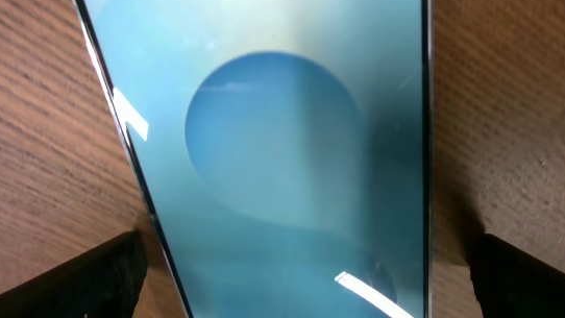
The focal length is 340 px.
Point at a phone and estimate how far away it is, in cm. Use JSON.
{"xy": [259, 41], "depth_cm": 7.3}
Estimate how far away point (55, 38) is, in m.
0.079
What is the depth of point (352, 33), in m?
0.073
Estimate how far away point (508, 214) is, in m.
0.096
